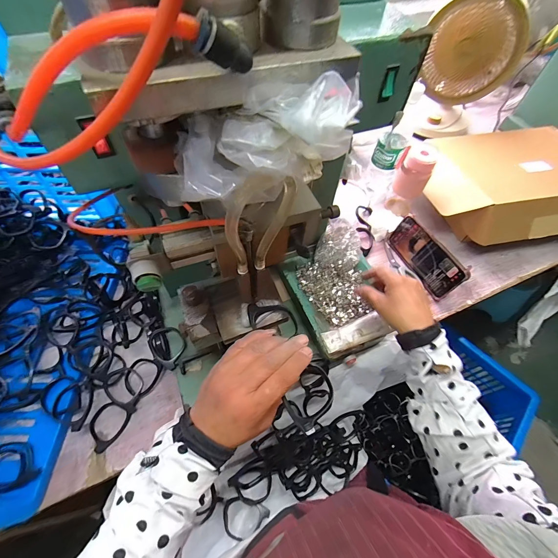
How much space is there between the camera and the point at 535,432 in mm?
1120

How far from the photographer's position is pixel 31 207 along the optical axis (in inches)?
18.49

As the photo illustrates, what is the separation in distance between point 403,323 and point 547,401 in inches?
54.39

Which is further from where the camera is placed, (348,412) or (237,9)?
(348,412)

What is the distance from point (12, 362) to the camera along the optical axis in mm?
433

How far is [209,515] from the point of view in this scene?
1.409ft

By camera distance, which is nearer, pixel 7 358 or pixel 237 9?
pixel 237 9

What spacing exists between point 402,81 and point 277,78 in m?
0.200

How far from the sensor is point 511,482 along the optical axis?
29.6 centimetres

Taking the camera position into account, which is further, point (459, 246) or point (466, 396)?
point (459, 246)

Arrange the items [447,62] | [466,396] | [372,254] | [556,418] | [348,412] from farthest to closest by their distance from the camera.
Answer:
[556,418]
[447,62]
[372,254]
[348,412]
[466,396]

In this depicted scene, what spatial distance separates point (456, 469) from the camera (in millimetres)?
341

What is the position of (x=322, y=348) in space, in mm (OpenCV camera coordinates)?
(64, 102, 429)

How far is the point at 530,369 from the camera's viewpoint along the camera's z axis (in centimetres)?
125.8

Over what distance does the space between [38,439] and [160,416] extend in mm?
151

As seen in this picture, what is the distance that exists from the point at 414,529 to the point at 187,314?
0.283 metres

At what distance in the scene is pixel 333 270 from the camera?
0.505 m

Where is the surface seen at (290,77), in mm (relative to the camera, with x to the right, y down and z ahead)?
(6, -98, 141)

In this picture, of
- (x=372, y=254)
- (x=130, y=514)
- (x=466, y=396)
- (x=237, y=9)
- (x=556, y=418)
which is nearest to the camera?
(x=237, y=9)

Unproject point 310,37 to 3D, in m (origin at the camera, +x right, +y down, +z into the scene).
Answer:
(0.016, -0.122, 0.146)

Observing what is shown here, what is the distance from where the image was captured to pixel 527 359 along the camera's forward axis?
1.265 m

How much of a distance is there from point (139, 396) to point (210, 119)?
421mm

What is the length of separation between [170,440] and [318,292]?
0.301 m
